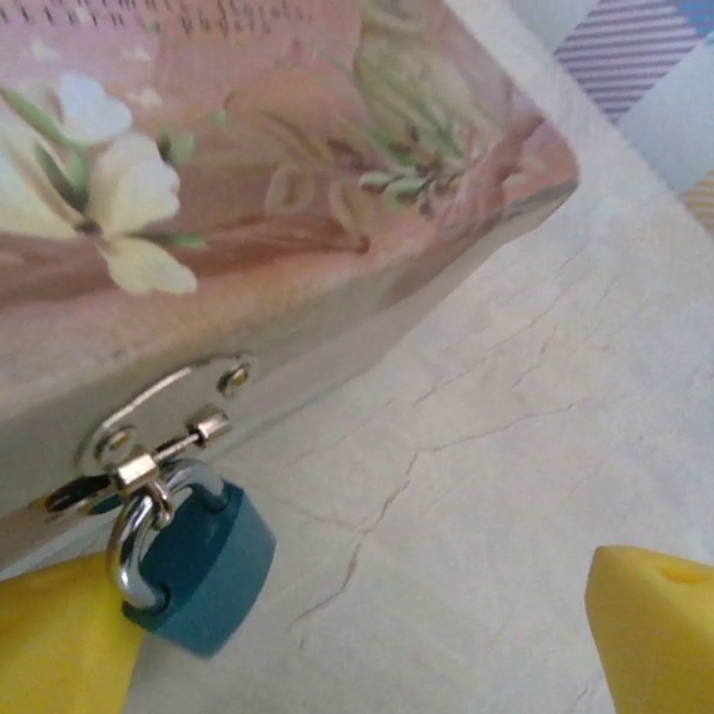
### Which way should the camera pan to push the padlock at (206, 573) further from the centre of the view, left or right?
A. left B. right
B.

### What sign is the tin box at (191, 223)'s horizontal offset from centre if rightward counts as positive, negative or positive?
A. positive B. negative
B.

